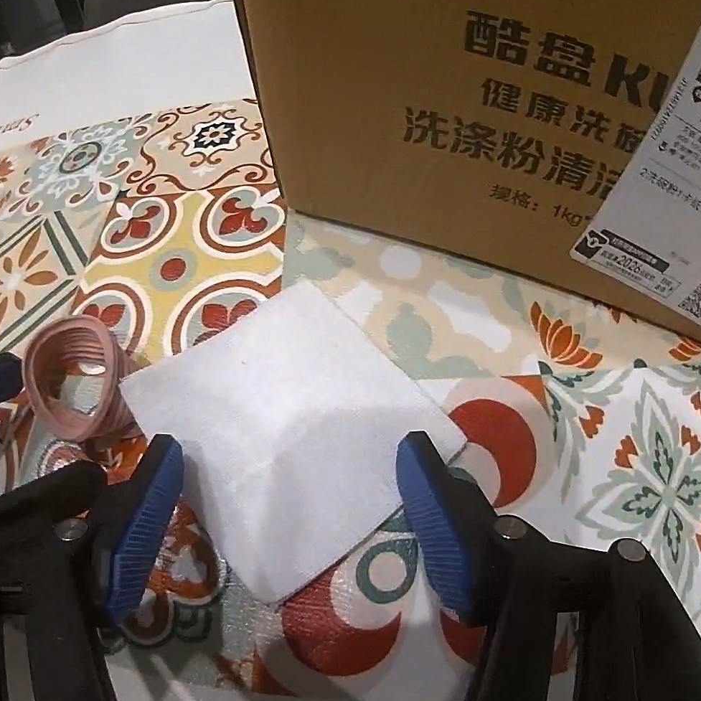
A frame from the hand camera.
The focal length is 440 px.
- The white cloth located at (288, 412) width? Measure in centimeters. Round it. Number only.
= 7
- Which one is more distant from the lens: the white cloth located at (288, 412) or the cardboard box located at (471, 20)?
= white cloth
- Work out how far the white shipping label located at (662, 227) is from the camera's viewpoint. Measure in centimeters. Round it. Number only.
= 10
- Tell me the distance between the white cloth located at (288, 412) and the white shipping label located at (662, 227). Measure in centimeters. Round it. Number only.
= 13
